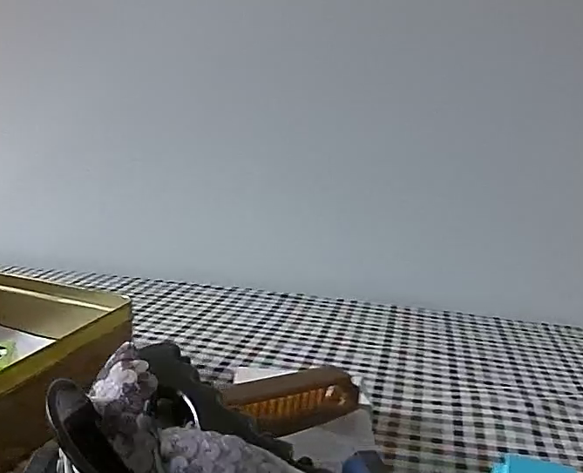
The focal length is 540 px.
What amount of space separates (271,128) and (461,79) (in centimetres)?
20.2

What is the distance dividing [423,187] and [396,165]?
0.034 meters

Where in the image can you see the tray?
[58, 334]

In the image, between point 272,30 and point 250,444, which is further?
point 272,30

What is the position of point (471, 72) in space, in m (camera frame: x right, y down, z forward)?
(0.185, -0.168, 0.505)

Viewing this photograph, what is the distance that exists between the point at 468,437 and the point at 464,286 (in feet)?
0.878

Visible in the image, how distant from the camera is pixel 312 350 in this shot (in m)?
0.409

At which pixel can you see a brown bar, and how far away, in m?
(287, 394), 0.231 m

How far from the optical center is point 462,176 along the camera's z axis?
1.716ft

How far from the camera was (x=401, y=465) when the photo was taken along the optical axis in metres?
0.259

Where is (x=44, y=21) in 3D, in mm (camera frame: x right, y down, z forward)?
(-285, -273, 564)

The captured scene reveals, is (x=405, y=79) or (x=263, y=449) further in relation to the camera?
(x=405, y=79)

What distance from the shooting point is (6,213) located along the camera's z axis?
0.612 m

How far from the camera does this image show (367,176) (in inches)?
21.20

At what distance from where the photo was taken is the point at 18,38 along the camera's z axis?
0.572 metres

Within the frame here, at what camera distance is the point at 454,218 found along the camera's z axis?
53.1 cm

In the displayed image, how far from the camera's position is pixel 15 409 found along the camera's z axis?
0.221m

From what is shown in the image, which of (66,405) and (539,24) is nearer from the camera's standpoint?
(66,405)

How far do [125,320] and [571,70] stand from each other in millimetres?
491
